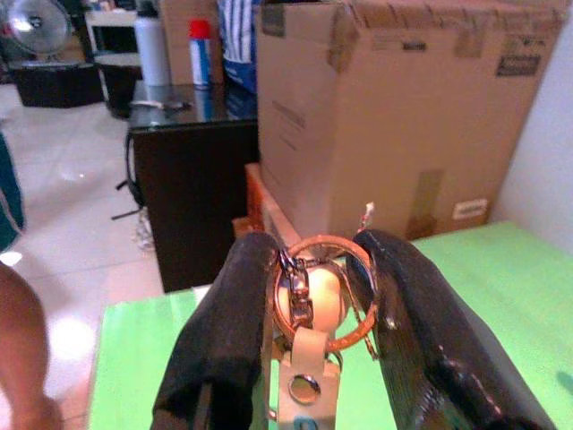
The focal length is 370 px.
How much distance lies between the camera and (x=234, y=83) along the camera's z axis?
1.07 metres

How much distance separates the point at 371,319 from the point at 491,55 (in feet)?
1.66

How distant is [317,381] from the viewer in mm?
86

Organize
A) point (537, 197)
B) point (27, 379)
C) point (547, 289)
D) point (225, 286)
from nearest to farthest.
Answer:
point (225, 286) → point (547, 289) → point (537, 197) → point (27, 379)

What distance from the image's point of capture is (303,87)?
1.668 ft

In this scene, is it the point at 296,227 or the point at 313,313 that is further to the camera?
the point at 296,227

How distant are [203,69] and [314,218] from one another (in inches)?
28.21

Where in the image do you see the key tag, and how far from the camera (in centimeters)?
[304,392], 8.6 centimeters

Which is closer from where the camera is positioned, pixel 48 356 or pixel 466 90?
pixel 466 90

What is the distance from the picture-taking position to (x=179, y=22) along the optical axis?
1.00m

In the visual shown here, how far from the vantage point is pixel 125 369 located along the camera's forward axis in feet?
1.13

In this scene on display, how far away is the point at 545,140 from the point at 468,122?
0.13 meters

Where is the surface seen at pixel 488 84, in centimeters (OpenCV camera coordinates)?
(26.8, -17.6, 48.6)

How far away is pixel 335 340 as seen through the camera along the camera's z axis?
0.08 meters

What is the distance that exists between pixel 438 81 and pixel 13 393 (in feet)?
3.23

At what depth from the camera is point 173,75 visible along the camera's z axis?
3.530ft

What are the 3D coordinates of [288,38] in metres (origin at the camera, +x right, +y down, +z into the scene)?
(0.000, -0.258, 0.528)

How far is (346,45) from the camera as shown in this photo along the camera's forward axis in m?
0.40
